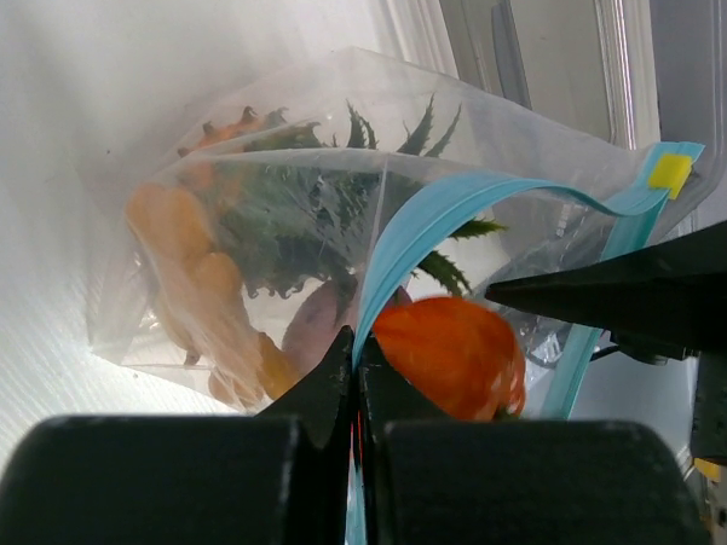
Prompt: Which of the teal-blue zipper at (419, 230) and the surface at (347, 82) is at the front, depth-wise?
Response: the teal-blue zipper at (419, 230)

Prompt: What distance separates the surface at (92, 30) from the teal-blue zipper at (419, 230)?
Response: roughly 0.248 m

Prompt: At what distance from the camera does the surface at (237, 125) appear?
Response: roughly 0.316 m

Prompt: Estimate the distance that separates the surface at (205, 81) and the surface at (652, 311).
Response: roughly 0.279 m

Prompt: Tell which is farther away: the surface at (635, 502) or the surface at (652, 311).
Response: the surface at (652, 311)

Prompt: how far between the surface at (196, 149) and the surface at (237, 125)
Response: roughly 0.033 m

